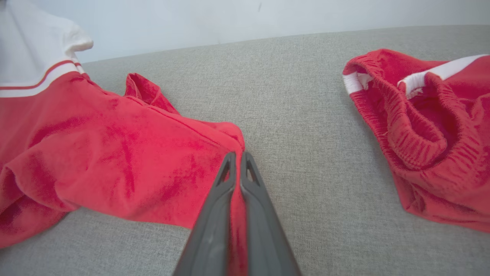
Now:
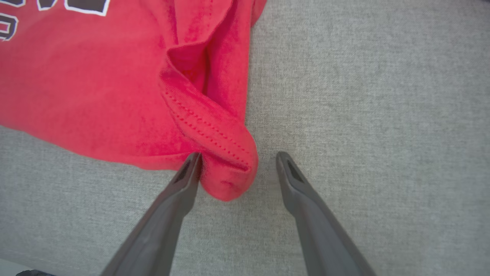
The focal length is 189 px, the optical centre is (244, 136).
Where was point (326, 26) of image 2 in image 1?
[326, 262]
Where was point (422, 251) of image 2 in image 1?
out of view
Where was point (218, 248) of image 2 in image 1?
out of view
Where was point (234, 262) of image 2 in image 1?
out of view
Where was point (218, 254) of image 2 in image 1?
out of view
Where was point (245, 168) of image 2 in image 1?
moved
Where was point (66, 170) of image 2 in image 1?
out of view
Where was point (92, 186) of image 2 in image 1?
out of view
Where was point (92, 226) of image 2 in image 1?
out of view
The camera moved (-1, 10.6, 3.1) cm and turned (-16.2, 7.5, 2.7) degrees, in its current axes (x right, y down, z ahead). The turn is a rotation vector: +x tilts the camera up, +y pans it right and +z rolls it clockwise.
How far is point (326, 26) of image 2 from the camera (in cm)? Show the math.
In image 1: (326, 262)
Lens distortion: small
Without the rotation = (326, 262) rotated by (16.2, -7.5, -2.7) degrees = (294, 189)
Disparity in y = 189 − 26 = 163 px
Pixels from centre = 189 − 136 = 53 px
Depth = (focal length × move down − pixels from centre × move ahead) ÷ disparity = (189 × 10.6 − 53 × 3.1) ÷ 163 = (2003.4 − 164.3) ÷ 163 = 1839.1 ÷ 163 = 11.3 cm
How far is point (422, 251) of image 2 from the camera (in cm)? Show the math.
In image 1: out of view, so can't triangulate
Depth ≈ 8.9 cm
